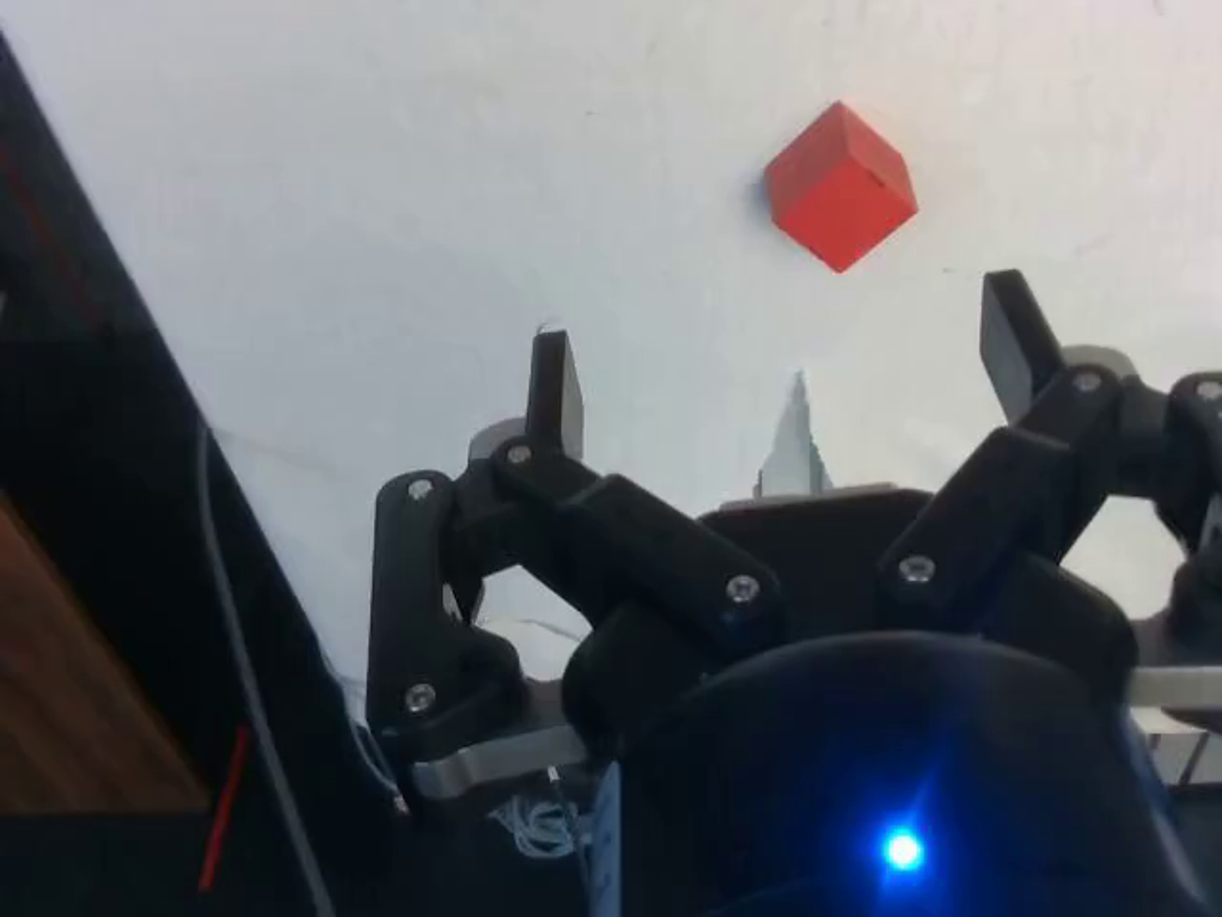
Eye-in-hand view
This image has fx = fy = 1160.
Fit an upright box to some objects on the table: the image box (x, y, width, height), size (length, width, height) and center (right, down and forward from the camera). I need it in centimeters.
1. red cube: [768, 101, 148, 172]; [5.4, 5.0, 5.0]; [11.1, -13.6, 57.3] cm

